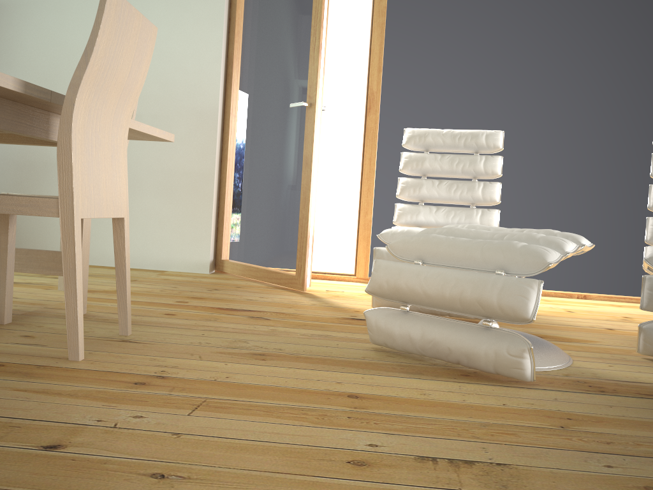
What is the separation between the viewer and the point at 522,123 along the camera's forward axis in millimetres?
3576

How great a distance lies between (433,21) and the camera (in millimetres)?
3600

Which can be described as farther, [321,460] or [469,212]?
[469,212]

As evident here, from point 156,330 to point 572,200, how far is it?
2.73m

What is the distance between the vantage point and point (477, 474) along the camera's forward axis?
1015 millimetres

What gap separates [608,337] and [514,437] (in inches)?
55.5

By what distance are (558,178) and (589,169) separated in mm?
195

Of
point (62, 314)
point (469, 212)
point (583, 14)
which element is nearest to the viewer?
point (62, 314)

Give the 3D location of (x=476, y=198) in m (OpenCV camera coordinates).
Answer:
(0.81, -0.16, 3.08)

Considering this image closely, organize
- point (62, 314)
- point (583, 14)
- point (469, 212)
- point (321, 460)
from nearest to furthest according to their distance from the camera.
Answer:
point (321, 460)
point (62, 314)
point (469, 212)
point (583, 14)

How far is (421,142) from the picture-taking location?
128 inches

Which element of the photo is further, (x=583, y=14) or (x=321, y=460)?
(x=583, y=14)

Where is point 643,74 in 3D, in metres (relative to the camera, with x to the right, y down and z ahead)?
(1.97, -0.95, 3.51)

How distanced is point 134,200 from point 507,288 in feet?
8.88

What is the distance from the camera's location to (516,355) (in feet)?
5.08

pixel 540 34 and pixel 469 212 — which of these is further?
pixel 540 34

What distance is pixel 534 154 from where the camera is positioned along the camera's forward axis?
358 cm

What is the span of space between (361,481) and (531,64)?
3.23 meters

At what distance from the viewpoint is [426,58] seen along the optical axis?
361cm

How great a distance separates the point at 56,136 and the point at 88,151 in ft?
1.29

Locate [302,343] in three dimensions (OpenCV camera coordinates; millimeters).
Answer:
(-81, 390, 1910)

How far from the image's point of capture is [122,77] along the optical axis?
171 centimetres

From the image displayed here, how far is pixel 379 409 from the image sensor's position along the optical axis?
1319 millimetres
